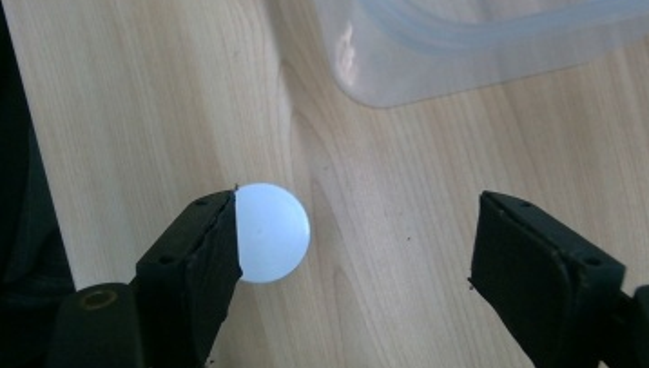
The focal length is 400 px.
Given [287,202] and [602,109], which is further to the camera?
[602,109]

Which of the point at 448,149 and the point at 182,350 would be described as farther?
the point at 448,149

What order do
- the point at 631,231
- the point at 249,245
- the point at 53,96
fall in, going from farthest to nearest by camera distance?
the point at 631,231
the point at 53,96
the point at 249,245

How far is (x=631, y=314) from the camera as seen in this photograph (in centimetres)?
6.4

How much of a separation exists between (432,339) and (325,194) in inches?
3.92

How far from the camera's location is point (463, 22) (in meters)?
0.23

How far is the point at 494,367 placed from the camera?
218 millimetres

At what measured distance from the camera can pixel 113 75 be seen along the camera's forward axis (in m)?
0.21

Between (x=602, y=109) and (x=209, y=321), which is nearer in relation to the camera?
(x=209, y=321)

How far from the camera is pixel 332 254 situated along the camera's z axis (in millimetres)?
213

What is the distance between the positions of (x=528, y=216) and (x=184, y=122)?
0.18 meters

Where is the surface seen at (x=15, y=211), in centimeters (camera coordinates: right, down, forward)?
(-22.0, 1.9, 27.7)

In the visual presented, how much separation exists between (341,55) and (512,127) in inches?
4.20

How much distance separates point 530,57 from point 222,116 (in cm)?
17.3

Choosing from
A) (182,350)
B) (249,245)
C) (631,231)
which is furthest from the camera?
(631,231)

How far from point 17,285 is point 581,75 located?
41.6 centimetres

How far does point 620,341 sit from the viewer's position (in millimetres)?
65

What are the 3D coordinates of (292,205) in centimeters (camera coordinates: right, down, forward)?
(-1.3, 0.9, 15.8)

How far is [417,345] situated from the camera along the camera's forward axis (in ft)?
0.70

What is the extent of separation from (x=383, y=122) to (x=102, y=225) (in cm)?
15.9

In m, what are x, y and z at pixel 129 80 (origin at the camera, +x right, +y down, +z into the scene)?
(-0.103, -0.055, 0.208)

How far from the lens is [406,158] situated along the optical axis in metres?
0.22

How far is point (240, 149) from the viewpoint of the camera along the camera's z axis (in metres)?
0.21
